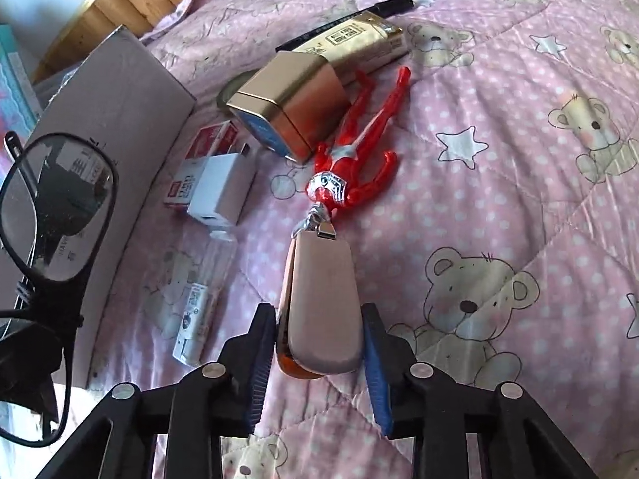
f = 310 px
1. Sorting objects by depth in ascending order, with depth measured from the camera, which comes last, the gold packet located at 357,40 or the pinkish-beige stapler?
The gold packet.
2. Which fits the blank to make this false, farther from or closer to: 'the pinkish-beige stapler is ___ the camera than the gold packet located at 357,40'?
Farther from.
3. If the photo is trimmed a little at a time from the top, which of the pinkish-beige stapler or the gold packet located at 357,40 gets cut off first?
The gold packet.
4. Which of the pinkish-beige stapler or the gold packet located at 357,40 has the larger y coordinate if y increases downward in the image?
The pinkish-beige stapler.
